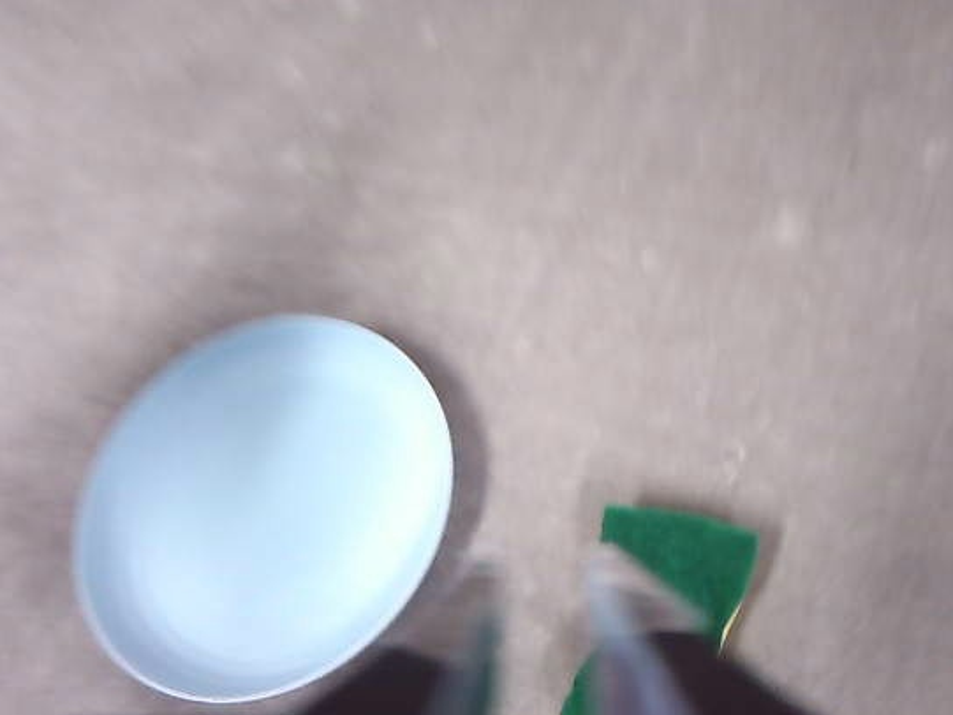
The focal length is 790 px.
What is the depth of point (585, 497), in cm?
39.1
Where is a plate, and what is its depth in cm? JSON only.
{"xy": [261, 499], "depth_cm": 42.1}
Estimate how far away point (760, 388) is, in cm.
39.5
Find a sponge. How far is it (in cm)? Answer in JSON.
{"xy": [686, 553], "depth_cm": 33.4}
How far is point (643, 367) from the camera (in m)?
0.414
